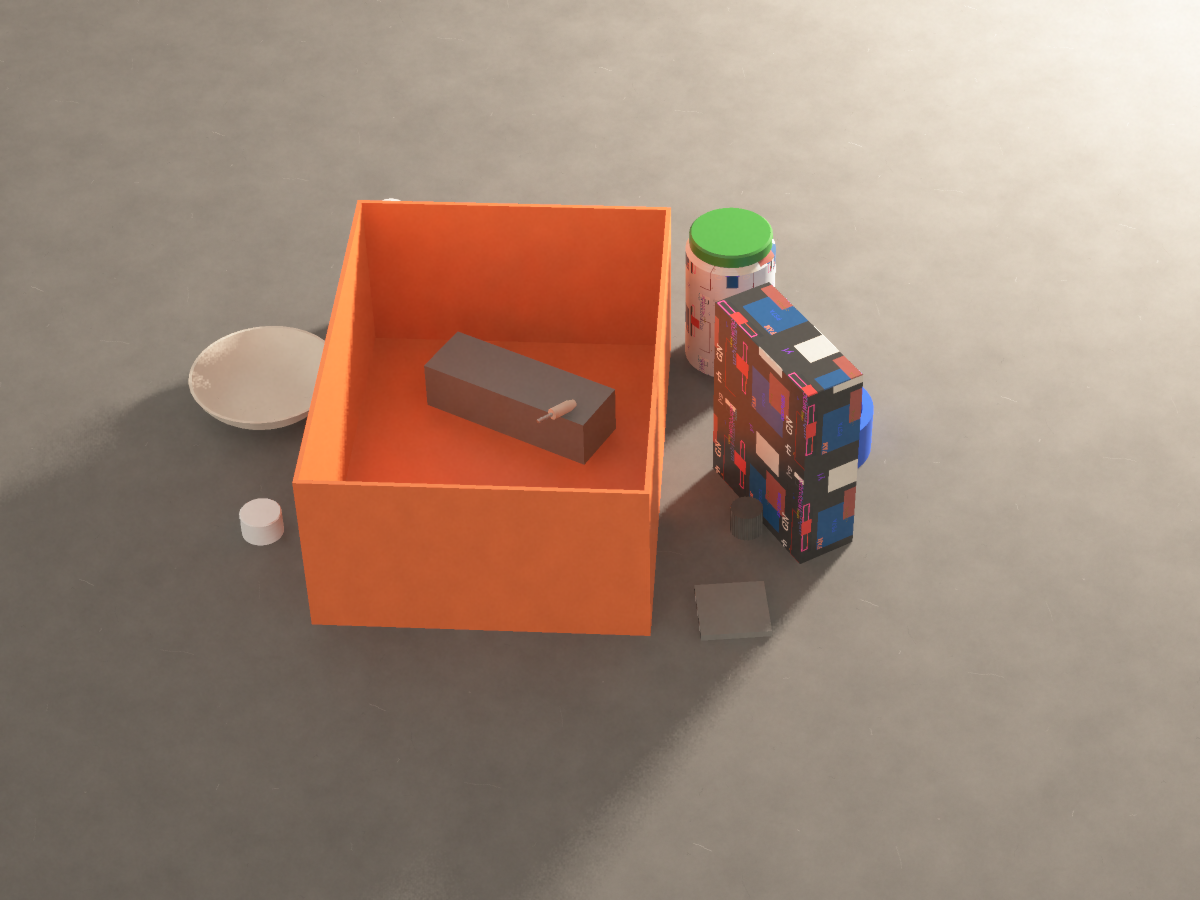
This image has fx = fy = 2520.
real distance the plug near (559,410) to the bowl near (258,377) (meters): 0.3
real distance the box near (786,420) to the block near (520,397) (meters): 0.3
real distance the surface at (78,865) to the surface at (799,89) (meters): 1.3
